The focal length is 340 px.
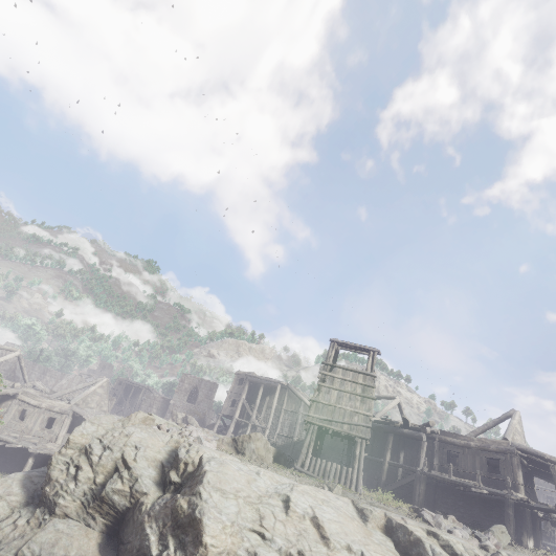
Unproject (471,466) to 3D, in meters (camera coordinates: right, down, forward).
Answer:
(12.80, 12.73, 21.38)

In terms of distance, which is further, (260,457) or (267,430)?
(267,430)

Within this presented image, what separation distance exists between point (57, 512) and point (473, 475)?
76.6ft

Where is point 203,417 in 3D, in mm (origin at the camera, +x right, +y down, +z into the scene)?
(-11580, 22291, 50521)

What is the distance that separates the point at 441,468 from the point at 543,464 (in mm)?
5999

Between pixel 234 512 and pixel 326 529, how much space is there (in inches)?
124

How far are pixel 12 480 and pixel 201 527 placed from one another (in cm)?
1124

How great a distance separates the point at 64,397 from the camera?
110 feet

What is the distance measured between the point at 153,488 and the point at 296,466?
862cm

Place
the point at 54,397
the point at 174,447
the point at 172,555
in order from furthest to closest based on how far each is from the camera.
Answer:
the point at 54,397
the point at 174,447
the point at 172,555

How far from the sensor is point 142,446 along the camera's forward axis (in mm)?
13871

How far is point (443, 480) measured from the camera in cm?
1992

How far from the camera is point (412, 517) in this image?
1381cm

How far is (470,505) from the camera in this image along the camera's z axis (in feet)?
66.2

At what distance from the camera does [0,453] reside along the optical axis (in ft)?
81.5

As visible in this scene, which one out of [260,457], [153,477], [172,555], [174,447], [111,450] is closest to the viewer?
[172,555]

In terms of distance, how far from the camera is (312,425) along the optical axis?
759 inches

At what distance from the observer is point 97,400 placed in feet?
103

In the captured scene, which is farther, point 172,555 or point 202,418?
point 202,418

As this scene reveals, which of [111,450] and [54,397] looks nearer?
[111,450]

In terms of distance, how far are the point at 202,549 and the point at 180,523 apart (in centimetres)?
135

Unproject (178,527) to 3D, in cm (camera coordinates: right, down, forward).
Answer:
(-315, 801, 1002)

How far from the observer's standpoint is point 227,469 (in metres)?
11.9
